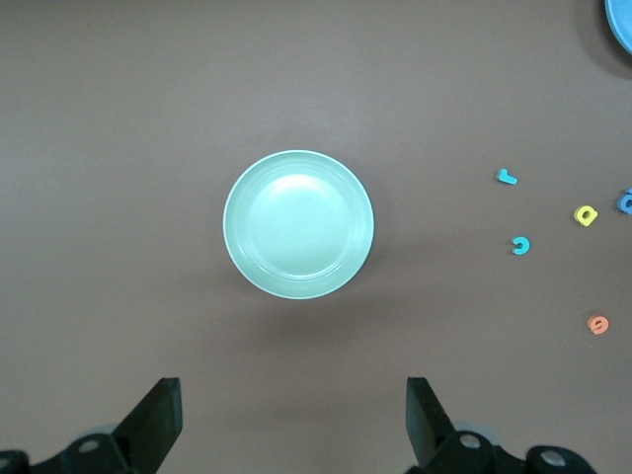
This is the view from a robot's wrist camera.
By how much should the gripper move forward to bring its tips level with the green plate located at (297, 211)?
The remaining forward travel before the fingers are even with the green plate located at (297, 211) is 36.0 cm.
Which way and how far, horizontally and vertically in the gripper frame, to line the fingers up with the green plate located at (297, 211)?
To line the gripper up with the green plate located at (297, 211) in its own frame, it should move 1.9 cm to the left and 7.1 cm up.
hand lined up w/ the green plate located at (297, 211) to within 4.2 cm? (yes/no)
No.
